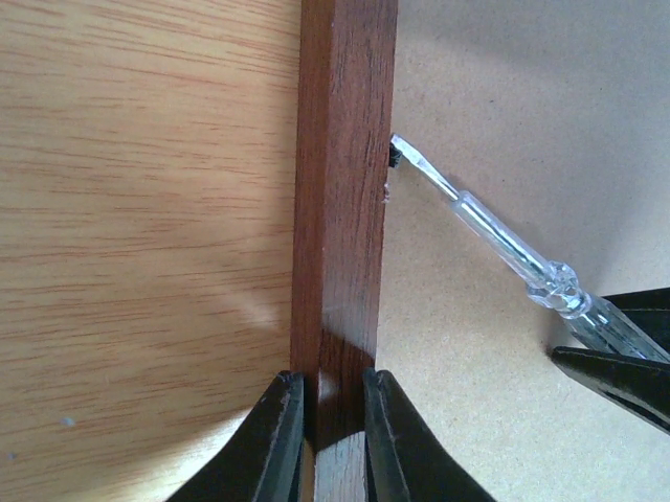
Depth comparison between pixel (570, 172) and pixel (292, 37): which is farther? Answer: pixel (570, 172)
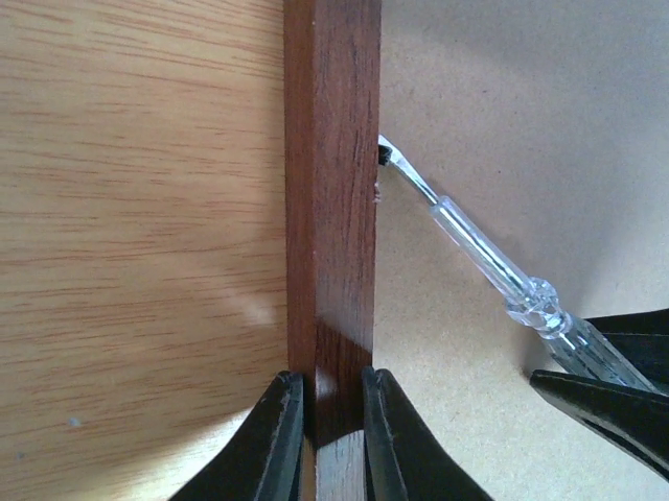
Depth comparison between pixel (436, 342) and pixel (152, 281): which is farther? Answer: pixel (436, 342)
